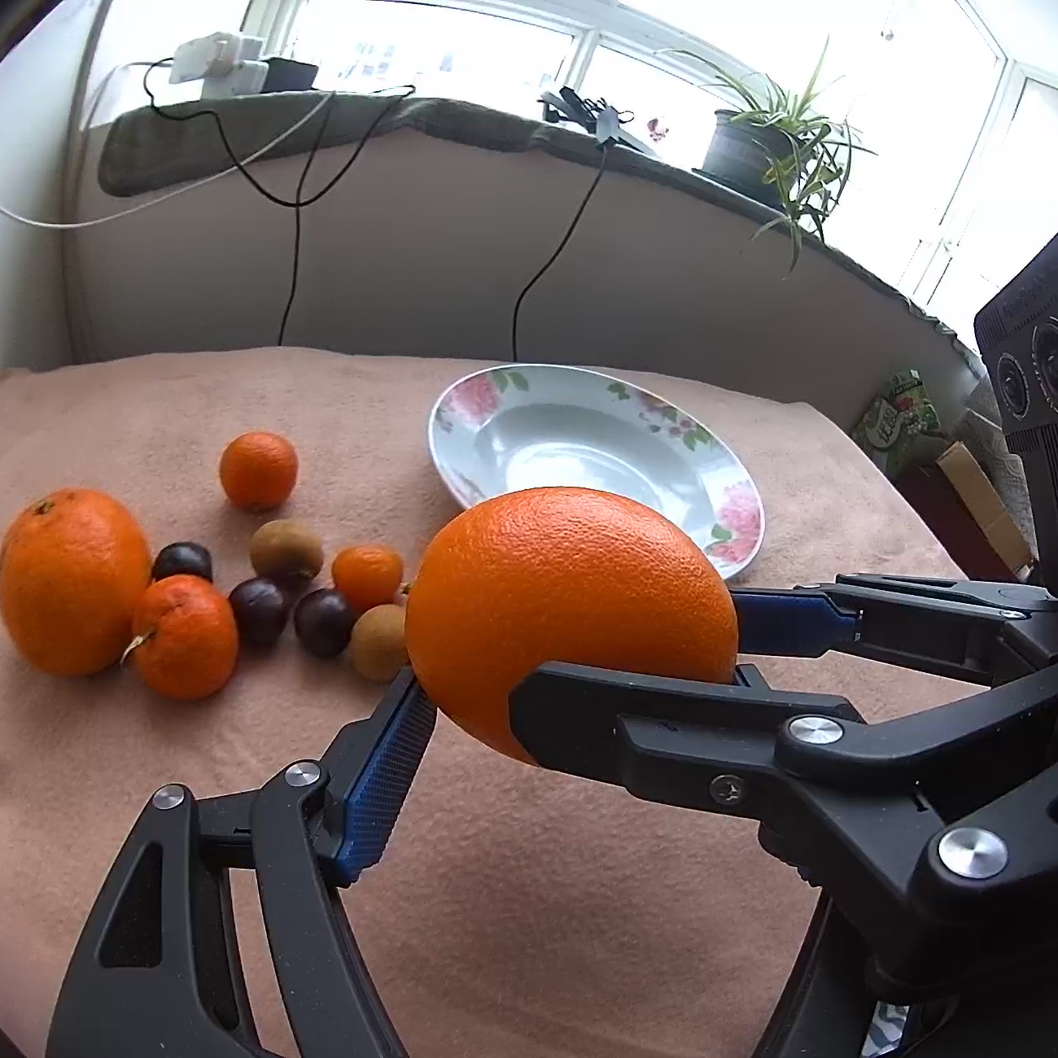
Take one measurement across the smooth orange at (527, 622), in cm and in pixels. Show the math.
Physical span ≈ 6.3 cm
Opposite edges: (414, 667), (702, 553)
Apparent span = √((702 − 414)² + (667 − 553)²) = 310 px
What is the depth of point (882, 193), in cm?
122.5
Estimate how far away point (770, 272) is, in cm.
53.7
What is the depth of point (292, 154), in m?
0.275
